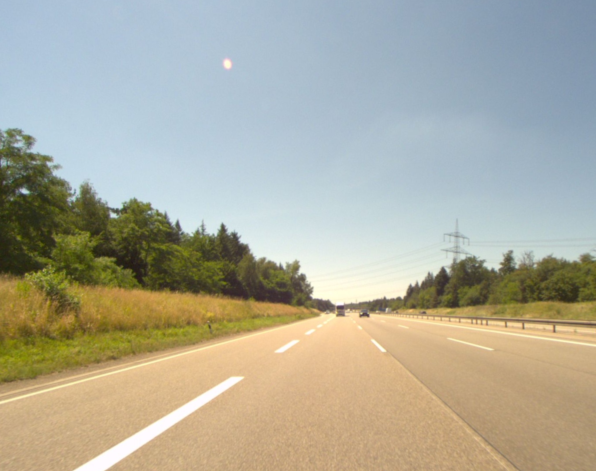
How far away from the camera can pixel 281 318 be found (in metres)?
53.1

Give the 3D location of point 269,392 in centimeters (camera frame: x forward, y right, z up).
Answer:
(760, -58, -319)

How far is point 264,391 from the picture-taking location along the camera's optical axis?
25.6 ft

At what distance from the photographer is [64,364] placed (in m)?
11.3

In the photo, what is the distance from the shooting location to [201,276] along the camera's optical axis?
5895 cm

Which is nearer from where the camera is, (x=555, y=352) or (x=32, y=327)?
(x=555, y=352)

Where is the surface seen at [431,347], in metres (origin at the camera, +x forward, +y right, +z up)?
(15.21, 5.43, -4.55)

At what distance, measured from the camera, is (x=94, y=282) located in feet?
111

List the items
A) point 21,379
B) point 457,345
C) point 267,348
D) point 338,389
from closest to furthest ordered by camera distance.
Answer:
point 338,389
point 21,379
point 457,345
point 267,348

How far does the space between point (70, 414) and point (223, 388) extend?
9.95ft

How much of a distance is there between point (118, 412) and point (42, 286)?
1129 centimetres

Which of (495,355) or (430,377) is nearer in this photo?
(430,377)

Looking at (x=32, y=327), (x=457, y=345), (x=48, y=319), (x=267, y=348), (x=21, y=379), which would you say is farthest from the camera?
(x=267, y=348)

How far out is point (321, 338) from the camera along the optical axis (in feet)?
72.9

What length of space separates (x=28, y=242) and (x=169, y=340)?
15023 mm

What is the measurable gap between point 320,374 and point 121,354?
810 cm

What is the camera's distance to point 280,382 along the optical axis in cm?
873

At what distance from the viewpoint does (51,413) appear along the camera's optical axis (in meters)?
6.61

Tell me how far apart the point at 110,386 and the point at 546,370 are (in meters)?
10.6

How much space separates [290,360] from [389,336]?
10.8 metres

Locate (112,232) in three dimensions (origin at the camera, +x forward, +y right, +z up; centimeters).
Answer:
(5255, -2326, -14)

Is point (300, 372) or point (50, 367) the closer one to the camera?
point (300, 372)

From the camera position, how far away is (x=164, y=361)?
530 inches
